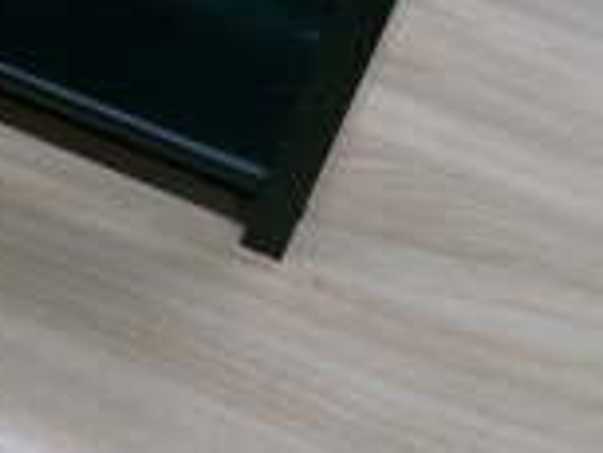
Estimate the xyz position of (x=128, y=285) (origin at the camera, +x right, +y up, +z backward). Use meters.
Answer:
(-0.030, -0.010, -0.146)

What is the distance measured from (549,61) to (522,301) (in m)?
0.142

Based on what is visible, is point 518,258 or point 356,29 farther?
point 518,258

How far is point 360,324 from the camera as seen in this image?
160 mm

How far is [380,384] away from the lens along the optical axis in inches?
5.88

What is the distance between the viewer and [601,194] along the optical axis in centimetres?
23.5

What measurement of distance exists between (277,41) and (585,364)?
0.102 m

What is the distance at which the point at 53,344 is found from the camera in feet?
0.424

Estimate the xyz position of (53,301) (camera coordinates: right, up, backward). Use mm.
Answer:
(-41, -12, -136)

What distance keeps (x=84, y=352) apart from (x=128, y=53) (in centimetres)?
8.3

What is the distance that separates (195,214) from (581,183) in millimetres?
115

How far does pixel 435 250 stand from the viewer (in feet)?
0.619

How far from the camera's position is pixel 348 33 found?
0.455ft

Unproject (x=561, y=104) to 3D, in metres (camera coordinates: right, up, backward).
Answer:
(0.075, 0.036, -0.275)

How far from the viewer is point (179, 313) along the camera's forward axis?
14.5 cm

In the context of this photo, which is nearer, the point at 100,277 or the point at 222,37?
the point at 100,277

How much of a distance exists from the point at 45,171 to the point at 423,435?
8.5cm

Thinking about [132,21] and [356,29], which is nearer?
[356,29]

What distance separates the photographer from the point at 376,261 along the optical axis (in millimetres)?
178

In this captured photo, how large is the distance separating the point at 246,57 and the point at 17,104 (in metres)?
0.056

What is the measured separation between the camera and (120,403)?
125 millimetres
